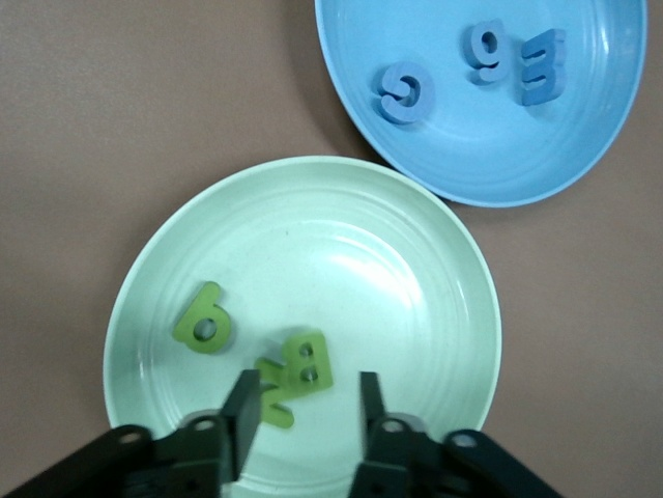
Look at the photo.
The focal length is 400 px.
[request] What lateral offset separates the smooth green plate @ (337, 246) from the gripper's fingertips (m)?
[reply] 0.012 m to the right, roughly.
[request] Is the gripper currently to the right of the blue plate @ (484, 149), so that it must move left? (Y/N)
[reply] N
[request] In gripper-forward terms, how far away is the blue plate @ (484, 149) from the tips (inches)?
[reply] It's 3.2 in.
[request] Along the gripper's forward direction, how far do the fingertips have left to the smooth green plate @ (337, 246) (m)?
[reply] Around 0.057 m forward.
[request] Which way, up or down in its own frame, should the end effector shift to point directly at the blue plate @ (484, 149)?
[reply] Move up.
